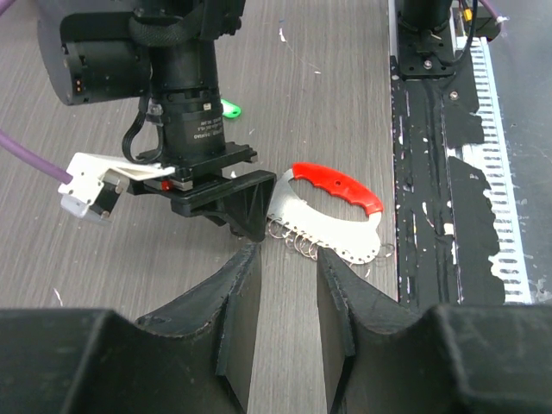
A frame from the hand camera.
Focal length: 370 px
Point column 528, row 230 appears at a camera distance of 0.38 m.
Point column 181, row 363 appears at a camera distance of 0.05 m.
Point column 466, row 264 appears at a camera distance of 0.37 m.
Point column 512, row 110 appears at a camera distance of 0.44 m.
